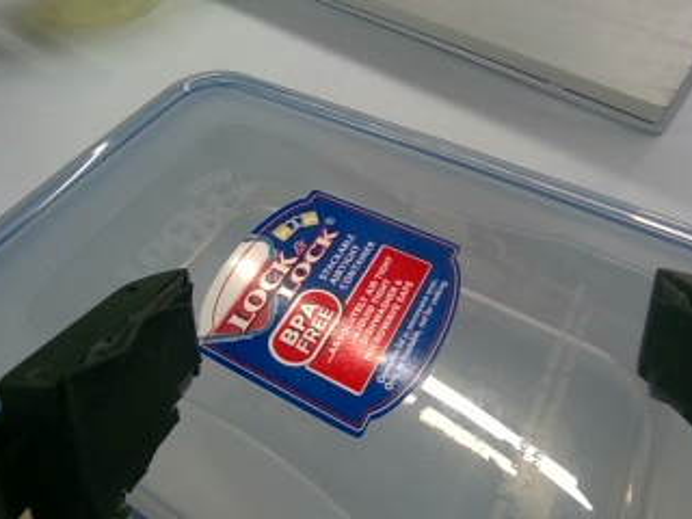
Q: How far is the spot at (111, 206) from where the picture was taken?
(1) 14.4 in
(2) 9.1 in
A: 2
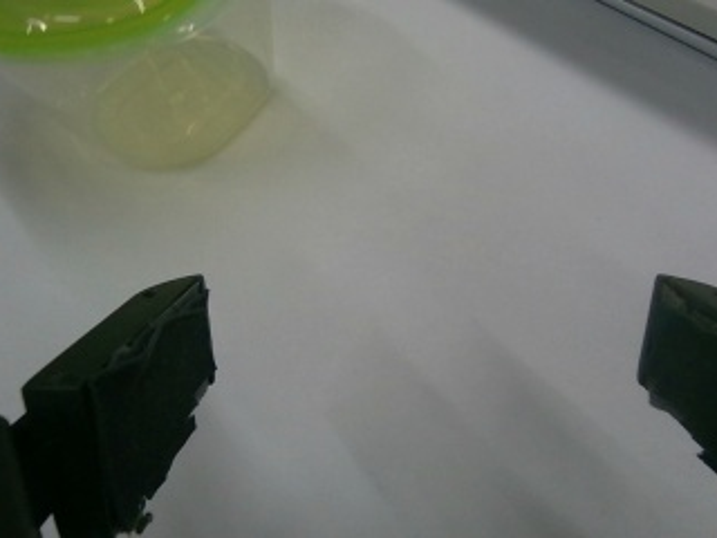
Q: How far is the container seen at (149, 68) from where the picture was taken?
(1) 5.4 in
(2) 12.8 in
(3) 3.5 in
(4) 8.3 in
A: 4
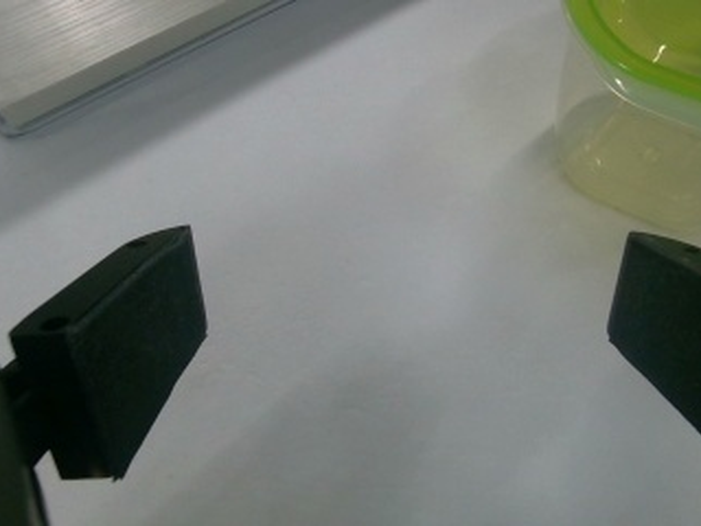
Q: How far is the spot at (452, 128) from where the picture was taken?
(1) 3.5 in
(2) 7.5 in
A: 2
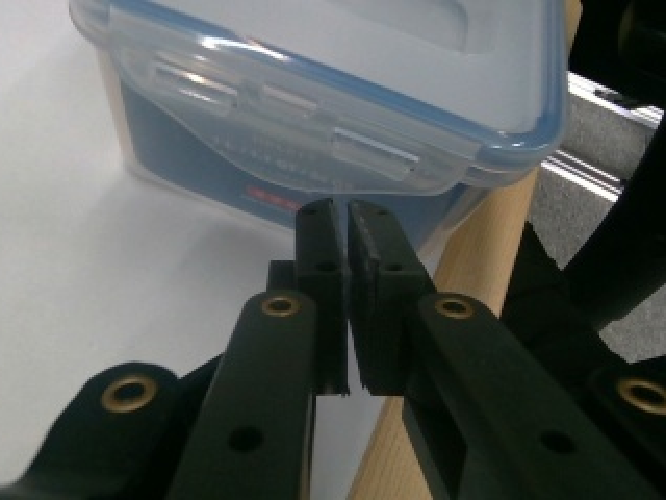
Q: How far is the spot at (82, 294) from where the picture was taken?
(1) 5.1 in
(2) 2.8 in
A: 1
